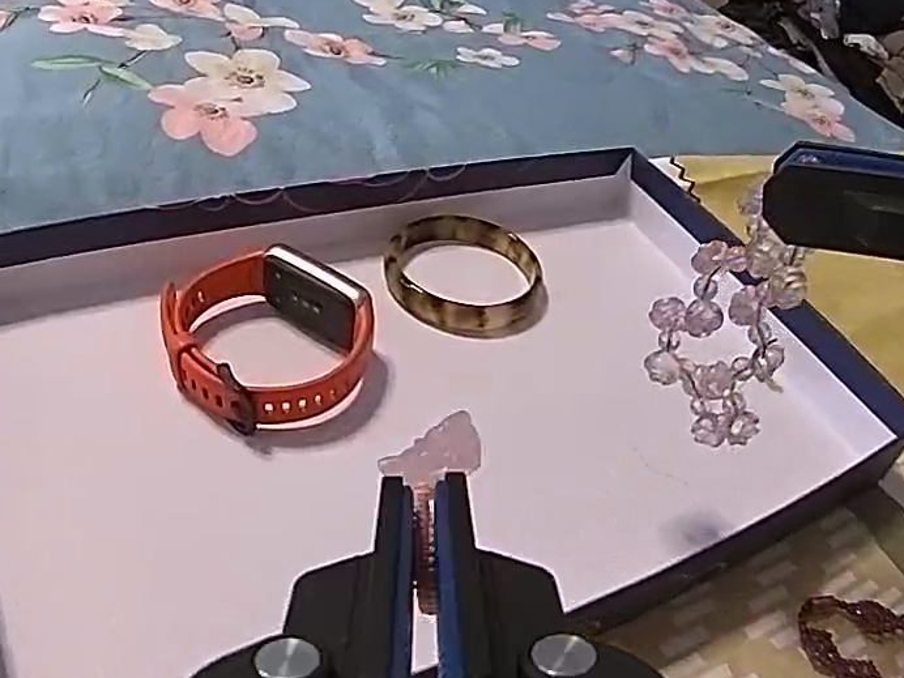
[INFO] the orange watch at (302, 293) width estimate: 6.7 cm
